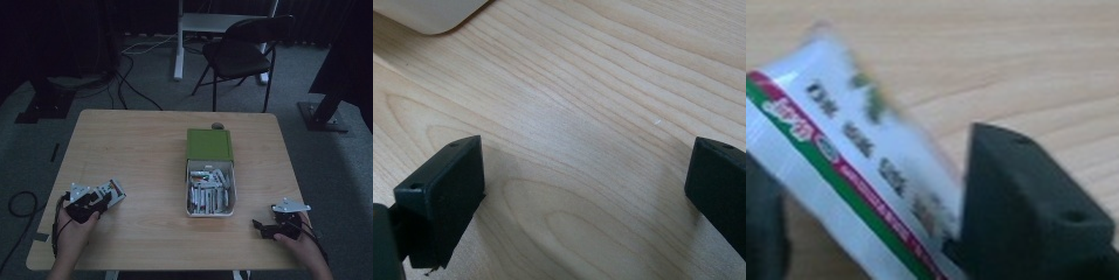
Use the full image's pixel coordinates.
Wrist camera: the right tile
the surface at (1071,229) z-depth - 7.9 centimetres
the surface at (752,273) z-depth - 7.3 centimetres
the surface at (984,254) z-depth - 9.9 centimetres
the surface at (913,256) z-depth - 9.8 centimetres
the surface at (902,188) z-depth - 10.8 centimetres
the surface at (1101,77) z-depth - 21.9 centimetres
